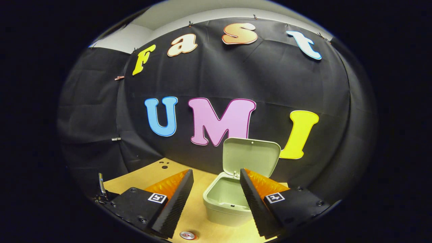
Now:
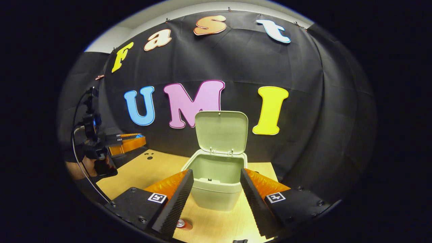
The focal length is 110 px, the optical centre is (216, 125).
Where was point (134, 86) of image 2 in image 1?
[156, 94]
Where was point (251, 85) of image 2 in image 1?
[283, 108]
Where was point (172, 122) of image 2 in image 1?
[195, 137]
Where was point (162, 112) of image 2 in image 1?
[184, 126]
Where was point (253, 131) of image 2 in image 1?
[279, 156]
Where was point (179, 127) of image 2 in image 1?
[201, 143]
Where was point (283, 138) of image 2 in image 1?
[304, 161]
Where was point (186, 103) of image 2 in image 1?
[212, 121]
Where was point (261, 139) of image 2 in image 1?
[284, 162]
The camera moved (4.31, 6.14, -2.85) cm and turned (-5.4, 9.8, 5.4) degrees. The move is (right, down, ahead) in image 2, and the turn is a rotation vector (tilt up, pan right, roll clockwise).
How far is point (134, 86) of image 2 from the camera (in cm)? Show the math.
Same point in image 1: (156, 94)
Lens distortion: too large to triangulate
Depth by eye ~ 56.5 cm
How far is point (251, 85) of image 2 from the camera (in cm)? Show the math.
Same point in image 1: (283, 108)
Lens distortion: too large to triangulate
Depth by eye ~ 46.3 cm
